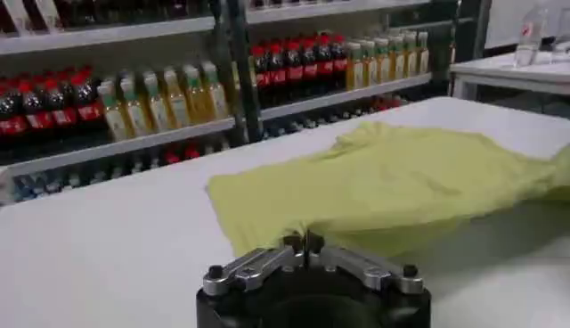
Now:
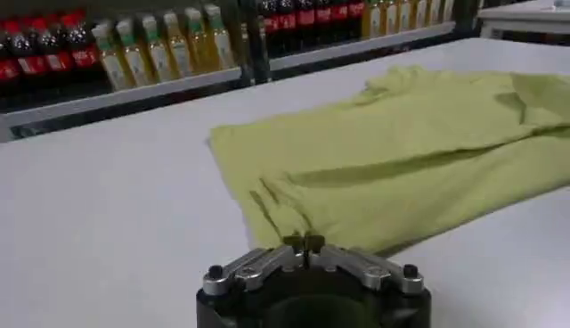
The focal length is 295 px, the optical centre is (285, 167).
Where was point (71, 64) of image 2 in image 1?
[76, 118]
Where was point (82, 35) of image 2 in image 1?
[88, 91]
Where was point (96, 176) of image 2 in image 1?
[102, 239]
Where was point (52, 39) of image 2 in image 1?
[59, 96]
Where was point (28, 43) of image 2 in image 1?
[37, 100]
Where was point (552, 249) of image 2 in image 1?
[484, 313]
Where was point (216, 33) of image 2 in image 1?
[212, 88]
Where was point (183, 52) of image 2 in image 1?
[181, 105]
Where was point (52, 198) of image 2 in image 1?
[61, 263]
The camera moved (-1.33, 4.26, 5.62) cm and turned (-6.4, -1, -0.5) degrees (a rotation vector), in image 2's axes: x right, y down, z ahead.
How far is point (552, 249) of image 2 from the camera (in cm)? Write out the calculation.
Same point in image 1: (484, 313)
Lens distortion: small
With the camera's turn undone = (484, 313) rotated by (6.4, 1, 0.5) degrees = (481, 277)
Shift in x = 481 - 552 = -71 px
Pixels from centre = 481 - 285 = 196 px
Depth = (focal length × move right - pixels from centre × move ahead) / shift = (295 × (-1.33) - 196 × 5.62) / (-71) = (-392.35 - 1101.52) / (-71) = -1493.87 / (-71) = 21.0 cm
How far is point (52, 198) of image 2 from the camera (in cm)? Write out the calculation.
Same point in image 1: (61, 263)
Lens distortion: small
With the camera's turn undone = (61, 263) rotated by (6.4, 1, 0.5) degrees = (75, 225)
Shift in y = 225 - 198 = 27 px
Pixels from centre = 225 - 167 = 58 px
Depth = (focal length × move down - pixels from centre × move ahead) / shift = (295 × 4.26 - 58 × 5.62) / 27 = (1256.7 - 325.96) / 27 = 930.74 / 27 = 34.5 cm
